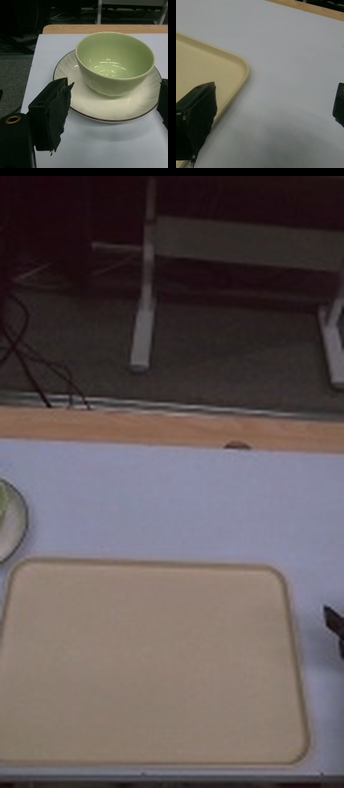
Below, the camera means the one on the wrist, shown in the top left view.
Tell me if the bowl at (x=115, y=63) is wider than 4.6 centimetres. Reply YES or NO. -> YES
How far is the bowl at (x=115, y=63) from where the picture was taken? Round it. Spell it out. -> thirty centimetres
